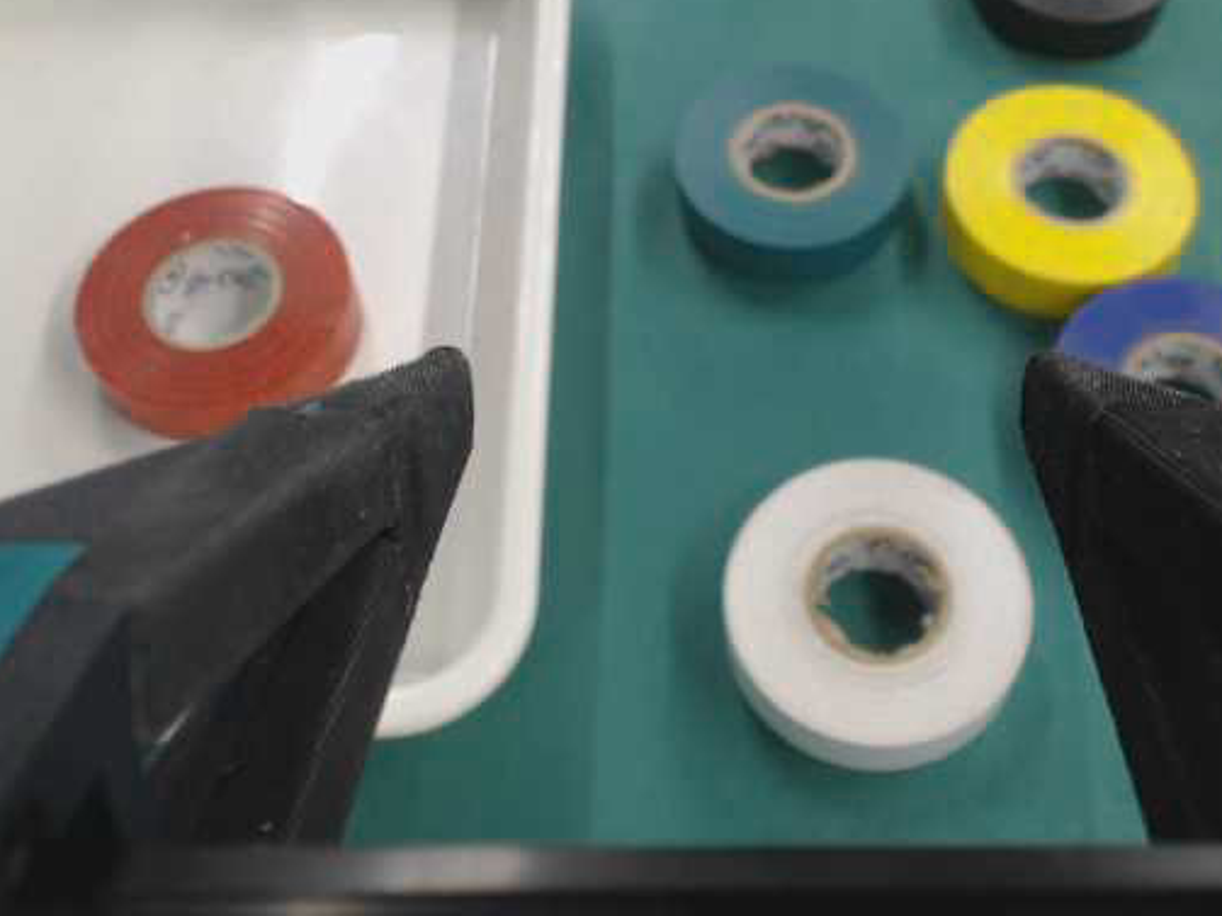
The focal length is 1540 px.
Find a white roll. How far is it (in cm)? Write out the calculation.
Position in the image: (858, 708)
Edge pixels: (878, 460), (878, 769)
Span in the image = 769 − 460 = 309 px
Real span ≈ 7.9 cm
Distance = focal length × real span ÷ span in the image = 1540 × 7.9 ÷ 309 = 39.4 cm
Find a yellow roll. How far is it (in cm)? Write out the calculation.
Position in the image: (1036, 261)
Edge pixels: (949, 241), (1177, 143)
Span in the image = √((1177 − 949)² + (241 − 143)²) = 248 px
Real span ≈ 7.7 cm
Distance = focal length × real span ÷ span in the image = 1540 × 7.7 ÷ 248 = 47.8 cm
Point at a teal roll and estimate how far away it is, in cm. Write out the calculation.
Position in the image: (793, 161)
Edge pixels: (676, 172), (907, 172)
Span in the image = 907 − 676 = 231 px
Real span ≈ 6.9 cm
Distance = focal length × real span ÷ span in the image = 1540 × 6.9 ÷ 231 = 46.0 cm
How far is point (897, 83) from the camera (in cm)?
50.6
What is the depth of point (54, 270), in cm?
45.7
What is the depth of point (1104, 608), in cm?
14.2
